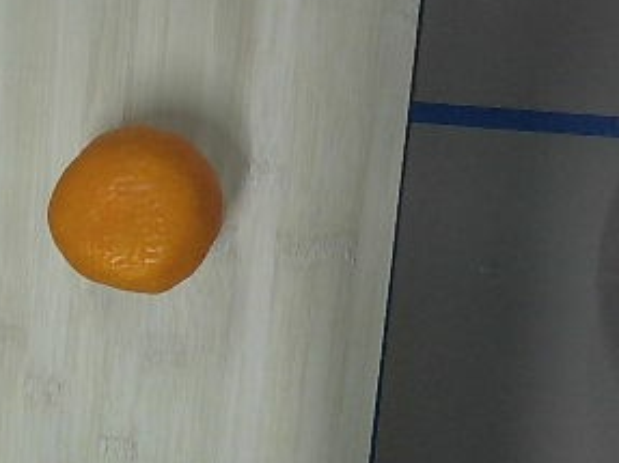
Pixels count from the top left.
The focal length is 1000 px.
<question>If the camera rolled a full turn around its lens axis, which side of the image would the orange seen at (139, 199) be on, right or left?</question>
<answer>Left</answer>
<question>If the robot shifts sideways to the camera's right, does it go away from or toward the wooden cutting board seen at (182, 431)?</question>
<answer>Away from</answer>
